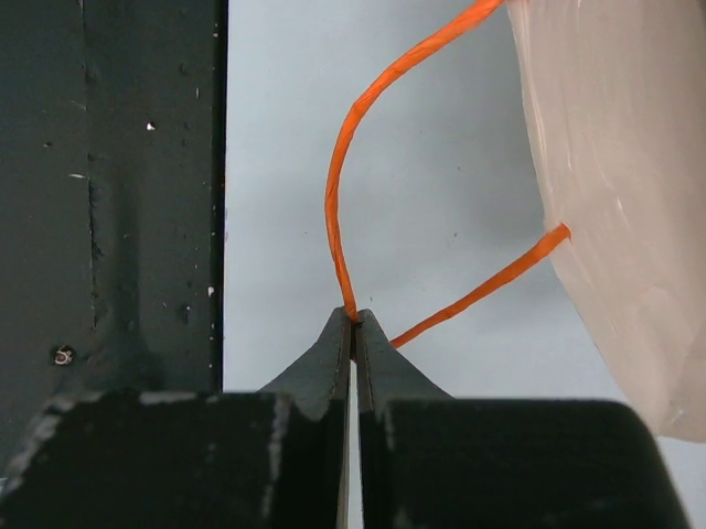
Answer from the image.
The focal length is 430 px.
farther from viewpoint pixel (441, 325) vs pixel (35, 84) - pixel (441, 325)
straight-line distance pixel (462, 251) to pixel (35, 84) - 23.9 centimetres
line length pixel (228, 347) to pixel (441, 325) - 12.9 centimetres
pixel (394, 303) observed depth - 26.3 centimetres
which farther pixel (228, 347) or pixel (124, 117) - pixel (228, 347)
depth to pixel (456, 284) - 26.8 centimetres
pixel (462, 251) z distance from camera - 26.5 centimetres
